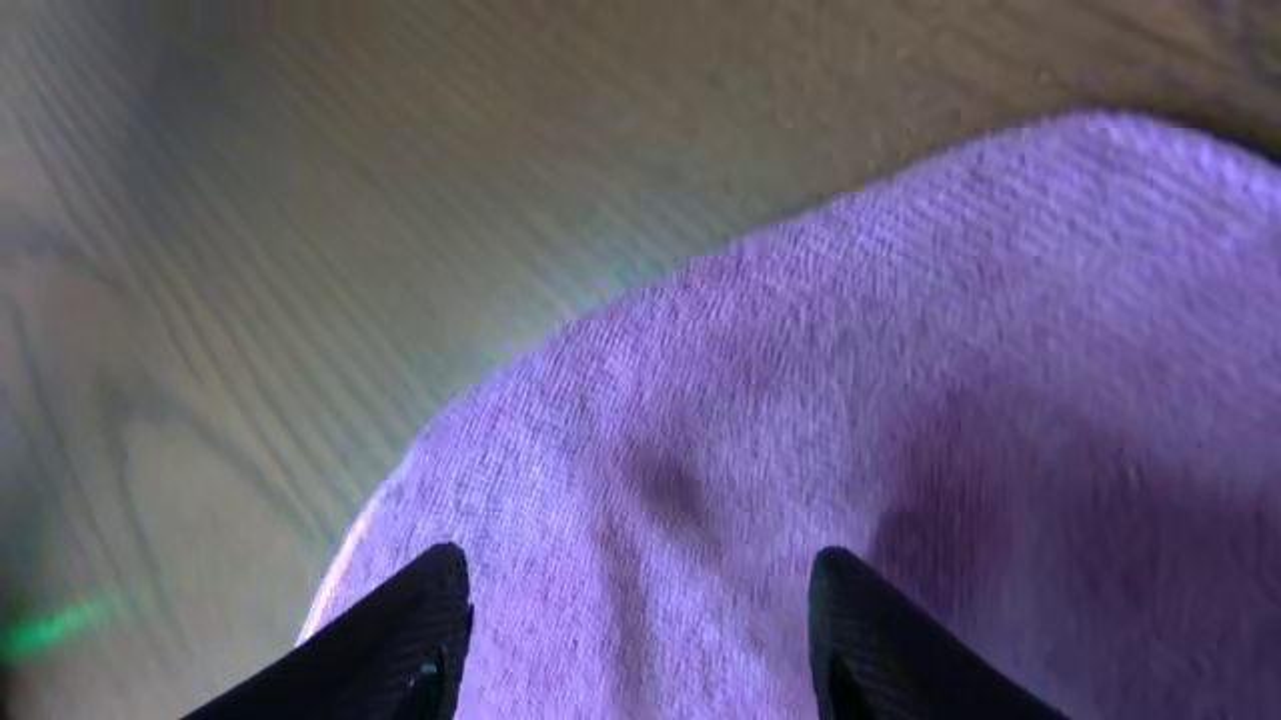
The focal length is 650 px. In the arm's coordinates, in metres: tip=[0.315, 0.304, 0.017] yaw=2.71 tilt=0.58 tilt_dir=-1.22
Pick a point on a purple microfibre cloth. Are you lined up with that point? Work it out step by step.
Purple microfibre cloth: pixel (949, 383)
Going straight down, the gripper lands at: (684, 552)
Error right in the picture ~ 0.042 m
Error up in the picture ~ 0.031 m
Picture right, in the arm's axes = (cos(yaw), sin(yaw)) = (cos(2.71), sin(2.71)) = (-0.908, 0.418)
Picture up, in the arm's axes = (-sin(yaw), cos(yaw)) = (-0.418, -0.908)
Move = error right * picture right + error up * picture up = 0.042 * (-0.908, 0.418) + 0.031 * (-0.418, -0.908) = (-0.051, -0.011) m
Target = tip + move = (0.315, 0.304) + (-0.051, -0.011) = (0.264, 0.293) m
Length of the move = sqrt((-0.051)**2 + (-0.011)**2) = 0.052 m
Lined up (within 0.02 m)? 0.052 >= 0.02, so no
